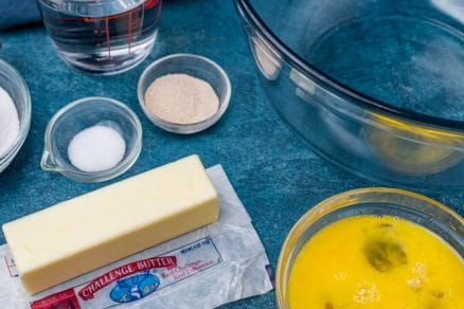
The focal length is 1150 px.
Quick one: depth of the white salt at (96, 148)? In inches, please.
From the lens, the white salt at (96, 148) is about 27.8 in away.

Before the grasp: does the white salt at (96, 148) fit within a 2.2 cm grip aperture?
no

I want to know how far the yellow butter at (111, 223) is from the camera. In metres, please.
From the lens, the yellow butter at (111, 223) is about 0.654 m away.

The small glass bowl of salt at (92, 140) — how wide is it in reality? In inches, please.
Edge to edge, the small glass bowl of salt at (92, 140) spans 2.5 in.

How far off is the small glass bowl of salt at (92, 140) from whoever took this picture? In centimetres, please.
Along the camera's viewing axis, the small glass bowl of salt at (92, 140) is 71.1 cm out.

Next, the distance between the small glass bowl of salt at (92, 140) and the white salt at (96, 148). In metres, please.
distance from the small glass bowl of salt at (92, 140) to the white salt at (96, 148) is roughly 0.007 m

